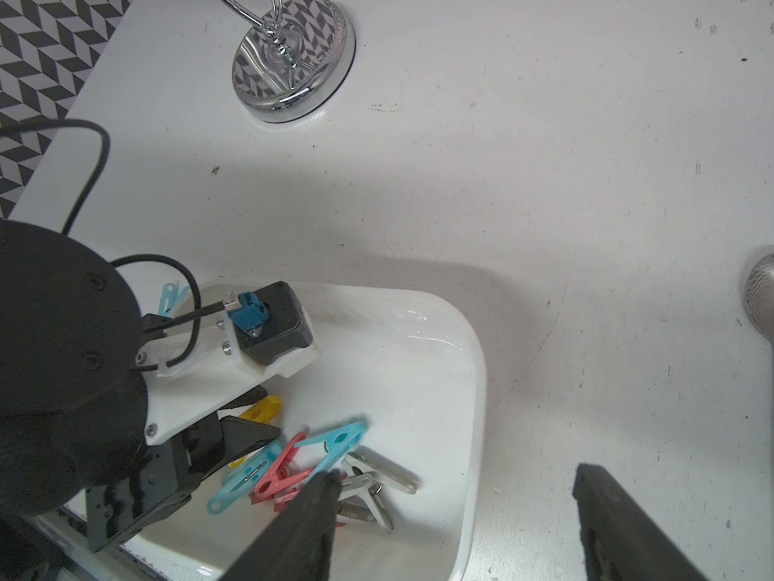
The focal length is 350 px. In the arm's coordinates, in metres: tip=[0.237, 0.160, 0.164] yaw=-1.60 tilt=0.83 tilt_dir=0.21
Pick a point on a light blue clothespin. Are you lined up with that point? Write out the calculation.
Light blue clothespin: at (246, 474)
Going straight down, the gripper lands at: (489, 436)
Error right in the picture ≈ -0.182 m
Error up in the picture ≈ -0.028 m
Picture right, in the arm's axes = (cos(yaw), sin(yaw)) = (cos(-1.60), sin(-1.60)) = (-0.029, -1.000)
Picture up, in the arm's axes = (-sin(yaw), cos(yaw)) = (1.000, -0.029)
Move = error right * picture right + error up * picture up = -0.182 * (-0.029, -1.000) + (-0.028) * (1.000, -0.029) = (-0.023, 0.183) m
New position = tip + move = (0.237, 0.160) + (-0.023, 0.183) = (0.214, 0.343) m
Distance to move = sqrt((-0.023)^2 + 0.183^2) = 0.184 m
Lined up (within 0.02 m)? 0.184 >= 0.02, so no
